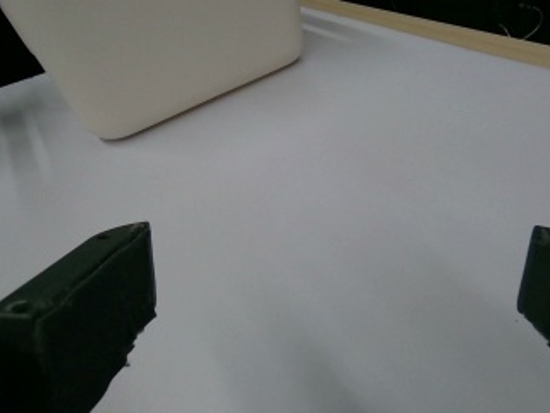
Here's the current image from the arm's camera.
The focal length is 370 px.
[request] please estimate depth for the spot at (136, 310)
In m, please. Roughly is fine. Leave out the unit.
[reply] 0.08
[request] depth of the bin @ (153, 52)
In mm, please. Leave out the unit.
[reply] 321
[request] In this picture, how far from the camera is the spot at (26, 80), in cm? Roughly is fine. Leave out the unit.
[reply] 55
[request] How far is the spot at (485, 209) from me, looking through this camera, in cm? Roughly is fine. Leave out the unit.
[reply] 21
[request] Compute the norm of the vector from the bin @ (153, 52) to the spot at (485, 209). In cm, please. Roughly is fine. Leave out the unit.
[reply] 28
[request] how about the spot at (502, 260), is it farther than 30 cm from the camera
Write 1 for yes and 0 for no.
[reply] 0
